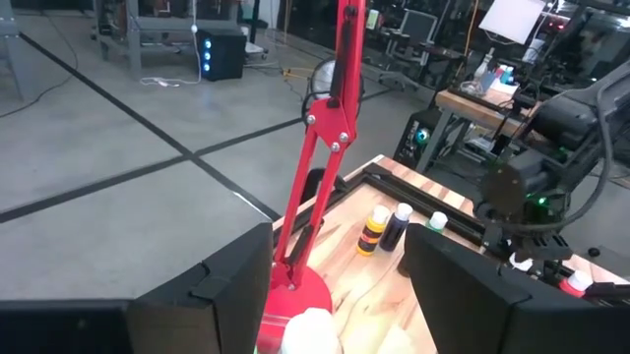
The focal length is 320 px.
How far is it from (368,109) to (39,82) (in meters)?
3.244

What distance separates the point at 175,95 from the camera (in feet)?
9.924

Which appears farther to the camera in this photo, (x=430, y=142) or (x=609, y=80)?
(x=430, y=142)

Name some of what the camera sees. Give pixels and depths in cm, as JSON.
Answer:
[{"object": "white cap", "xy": [310, 332], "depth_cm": 27.0}]

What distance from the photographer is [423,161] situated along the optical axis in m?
2.033

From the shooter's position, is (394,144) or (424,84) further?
(424,84)

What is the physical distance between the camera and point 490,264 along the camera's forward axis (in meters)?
0.075

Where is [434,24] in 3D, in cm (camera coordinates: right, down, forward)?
(158.7, -210.7, 426.5)

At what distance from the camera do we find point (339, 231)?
2.109 ft

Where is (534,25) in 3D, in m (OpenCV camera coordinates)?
(1.156, -0.826, 1.676)

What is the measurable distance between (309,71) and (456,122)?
106.68 inches

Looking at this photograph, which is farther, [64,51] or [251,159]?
[64,51]

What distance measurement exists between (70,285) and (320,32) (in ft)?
16.591

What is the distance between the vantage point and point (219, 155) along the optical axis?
92.85 inches

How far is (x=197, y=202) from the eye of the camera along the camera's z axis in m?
1.889

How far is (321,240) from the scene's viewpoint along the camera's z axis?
608 mm

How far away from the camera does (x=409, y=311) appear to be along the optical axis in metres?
0.517

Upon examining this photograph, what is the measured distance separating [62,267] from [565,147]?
1.749m
